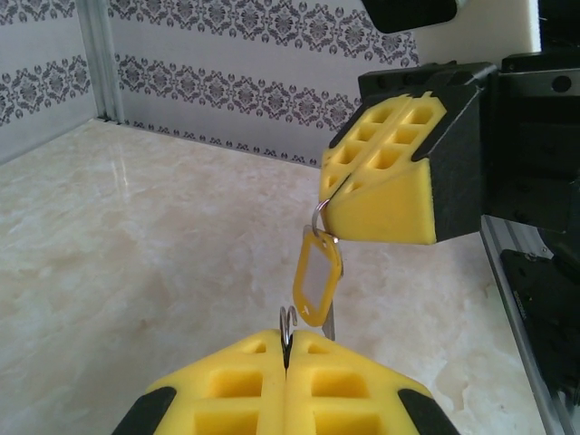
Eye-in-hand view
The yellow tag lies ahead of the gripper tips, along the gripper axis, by 0.044m.
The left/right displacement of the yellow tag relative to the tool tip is 0.012m right.
